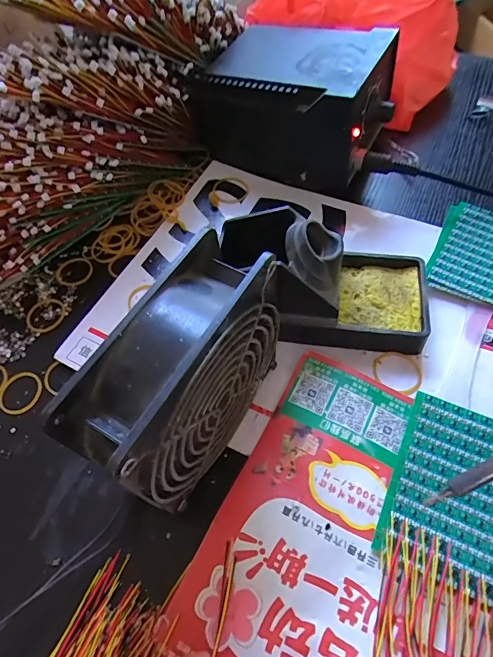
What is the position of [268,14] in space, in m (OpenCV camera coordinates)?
(0.022, -0.310, 0.409)

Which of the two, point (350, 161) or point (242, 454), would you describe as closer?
point (242, 454)

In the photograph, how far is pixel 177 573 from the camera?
23.4 centimetres

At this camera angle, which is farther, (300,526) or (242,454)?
(242,454)

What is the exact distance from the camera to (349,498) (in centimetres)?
24.5

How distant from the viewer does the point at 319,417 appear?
0.27 meters

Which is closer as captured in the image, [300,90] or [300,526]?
[300,526]

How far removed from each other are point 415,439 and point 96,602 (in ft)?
0.67

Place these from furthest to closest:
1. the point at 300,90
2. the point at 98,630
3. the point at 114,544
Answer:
1. the point at 300,90
2. the point at 114,544
3. the point at 98,630

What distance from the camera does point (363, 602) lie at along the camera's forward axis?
8.56 inches

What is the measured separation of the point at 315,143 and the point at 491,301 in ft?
0.63

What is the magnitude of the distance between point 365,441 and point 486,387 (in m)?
0.10

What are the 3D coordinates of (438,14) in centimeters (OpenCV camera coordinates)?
(19.7, -32.3, 42.5)

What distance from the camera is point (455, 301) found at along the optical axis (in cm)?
31.6

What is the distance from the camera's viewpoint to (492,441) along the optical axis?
252 mm

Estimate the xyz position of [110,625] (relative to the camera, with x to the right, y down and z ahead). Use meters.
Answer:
(-0.072, 0.156, 0.218)

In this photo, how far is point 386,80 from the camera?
37.1cm

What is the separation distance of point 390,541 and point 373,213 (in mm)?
270

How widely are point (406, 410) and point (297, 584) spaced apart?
0.12 meters

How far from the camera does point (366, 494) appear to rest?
24.5cm

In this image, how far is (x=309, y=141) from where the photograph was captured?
14.08 inches

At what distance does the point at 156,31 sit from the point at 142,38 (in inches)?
0.83

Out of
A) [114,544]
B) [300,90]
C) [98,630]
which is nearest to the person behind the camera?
[98,630]
